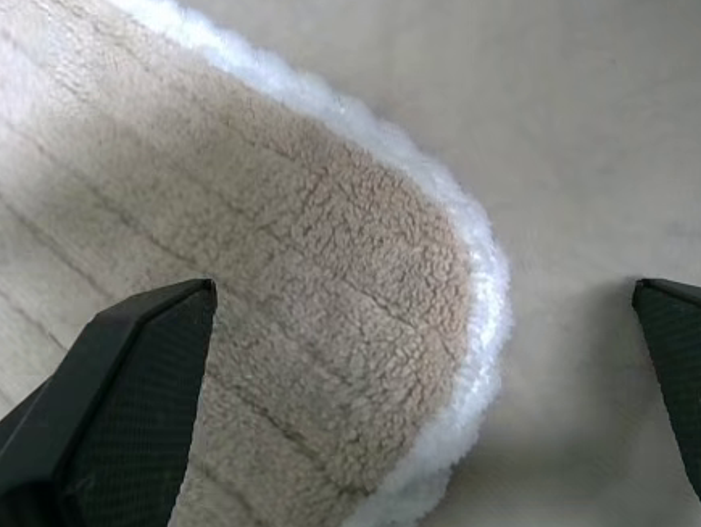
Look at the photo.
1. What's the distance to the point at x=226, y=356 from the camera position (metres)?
Roughly 0.105 metres.
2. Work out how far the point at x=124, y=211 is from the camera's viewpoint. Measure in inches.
The camera is 4.5 inches from the point at x=124, y=211.
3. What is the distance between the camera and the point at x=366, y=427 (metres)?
Depth: 0.097 metres.
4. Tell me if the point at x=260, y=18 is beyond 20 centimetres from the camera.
no
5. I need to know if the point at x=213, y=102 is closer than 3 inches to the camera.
no
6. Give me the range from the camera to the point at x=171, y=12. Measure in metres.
0.126 metres.
